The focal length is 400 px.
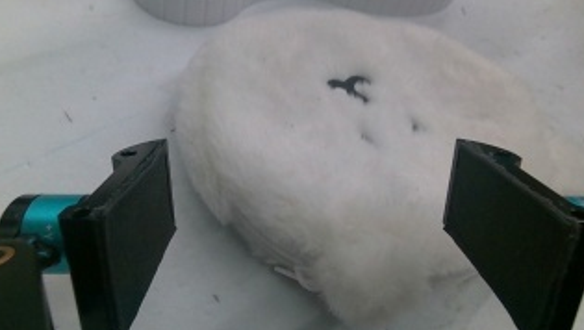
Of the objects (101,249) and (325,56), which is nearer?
(101,249)

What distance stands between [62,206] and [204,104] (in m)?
0.08

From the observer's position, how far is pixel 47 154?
0.14 meters

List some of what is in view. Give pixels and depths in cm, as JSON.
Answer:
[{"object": "white fluffy round plush", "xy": [355, 151], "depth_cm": 14.8}]

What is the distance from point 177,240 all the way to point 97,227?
68mm

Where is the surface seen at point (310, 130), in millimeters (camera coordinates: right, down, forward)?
(7, -13, 148)

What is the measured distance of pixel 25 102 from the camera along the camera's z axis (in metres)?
0.15

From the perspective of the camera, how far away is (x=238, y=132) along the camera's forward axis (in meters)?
0.14

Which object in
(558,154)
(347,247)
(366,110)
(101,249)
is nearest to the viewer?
(101,249)

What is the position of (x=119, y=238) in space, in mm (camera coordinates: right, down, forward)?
(-31, 13, 72)

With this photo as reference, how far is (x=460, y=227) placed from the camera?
0.329 ft

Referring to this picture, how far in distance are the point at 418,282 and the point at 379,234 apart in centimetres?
2.2

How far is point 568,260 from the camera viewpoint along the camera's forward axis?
0.07 m

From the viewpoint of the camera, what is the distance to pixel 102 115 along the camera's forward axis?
0.15 m

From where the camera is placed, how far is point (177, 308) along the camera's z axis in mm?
119

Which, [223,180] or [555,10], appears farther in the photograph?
[555,10]

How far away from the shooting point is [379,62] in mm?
181

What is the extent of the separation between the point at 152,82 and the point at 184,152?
4.9 centimetres
